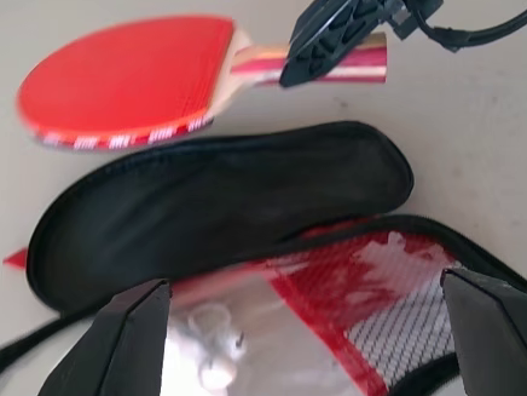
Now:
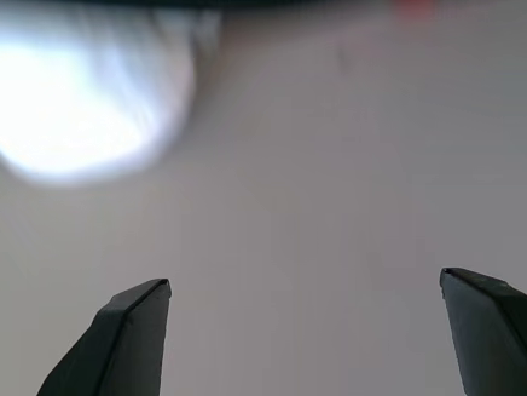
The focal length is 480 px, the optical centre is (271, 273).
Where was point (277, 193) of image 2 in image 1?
out of view
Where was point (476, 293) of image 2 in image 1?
on the gripper
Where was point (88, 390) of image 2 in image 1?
on the gripper
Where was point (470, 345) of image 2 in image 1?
on the gripper
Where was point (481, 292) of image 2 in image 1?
on the gripper
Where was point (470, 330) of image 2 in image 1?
on the gripper
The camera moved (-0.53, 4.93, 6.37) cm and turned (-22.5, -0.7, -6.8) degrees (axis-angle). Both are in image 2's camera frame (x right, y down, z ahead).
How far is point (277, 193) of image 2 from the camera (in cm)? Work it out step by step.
Match in image 1: out of view, so can't triangulate
Depth by eye ≈ 19.5 cm
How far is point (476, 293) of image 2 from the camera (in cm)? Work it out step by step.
Match in image 1: it moves with the camera, so can't triangulate
Depth by eye ≈ 10.1 cm
